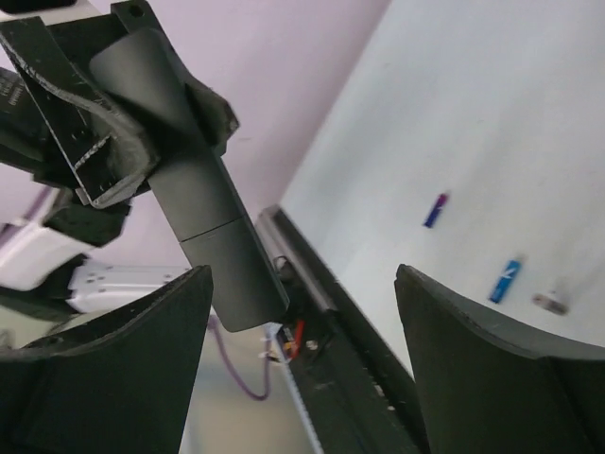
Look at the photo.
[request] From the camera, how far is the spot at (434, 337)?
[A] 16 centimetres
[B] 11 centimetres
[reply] B
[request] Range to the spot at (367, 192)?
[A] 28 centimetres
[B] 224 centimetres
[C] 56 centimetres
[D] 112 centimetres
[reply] C
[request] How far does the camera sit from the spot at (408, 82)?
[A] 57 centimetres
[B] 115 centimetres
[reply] A
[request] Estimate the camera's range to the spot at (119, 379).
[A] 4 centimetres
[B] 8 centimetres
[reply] B
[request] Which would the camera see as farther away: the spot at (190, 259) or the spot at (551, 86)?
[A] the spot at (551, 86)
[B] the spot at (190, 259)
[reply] A
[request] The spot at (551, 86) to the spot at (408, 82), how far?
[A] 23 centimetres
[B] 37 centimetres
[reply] A
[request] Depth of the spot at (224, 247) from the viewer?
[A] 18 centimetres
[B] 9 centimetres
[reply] A
